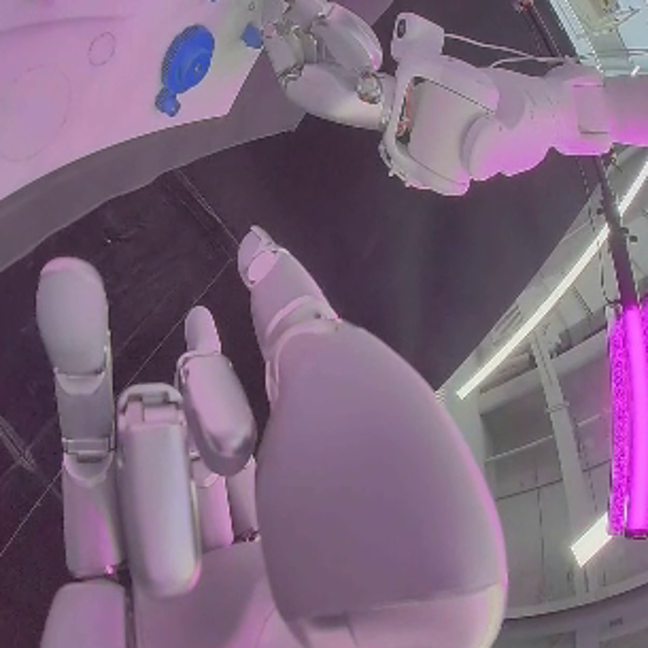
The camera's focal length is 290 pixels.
Next: the spot at (236, 345) or the spot at (476, 264), which is closer to the camera? Tell me briefly. Pretty sure it's the spot at (236, 345).
Work out whether the spot at (357, 151) or the spot at (24, 413) is the more distant one. Tell me briefly. The spot at (357, 151) is the farther one.
How far off is the spot at (447, 232) from whoever took this picture? In mm, please. No need to be exact. Tell me briefly. Its depth is about 1086mm.
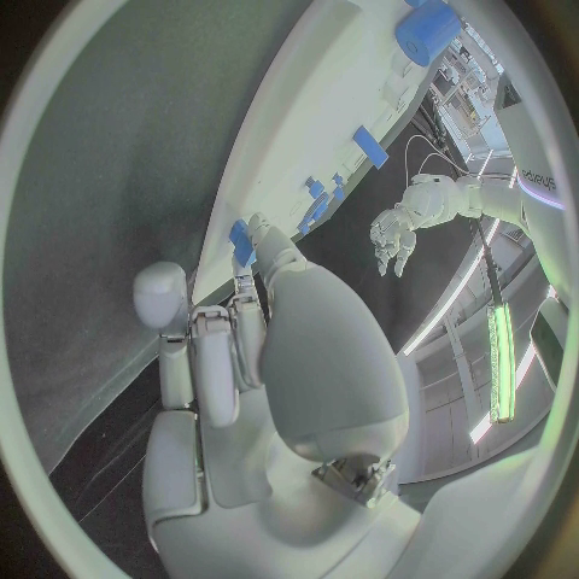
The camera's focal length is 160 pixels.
Next: the spot at (261, 127) or the spot at (416, 323), which is closer to the camera? Tell me briefly. Pretty sure it's the spot at (261, 127).
Work out whether the spot at (145, 252) or the spot at (401, 345) is the more distant one. Tell me briefly. The spot at (401, 345) is the farther one.
How far off is the spot at (393, 327) from whoever took this picture? In mm, please. No need to be exact. Tell me briefly. Its depth is about 1076mm.
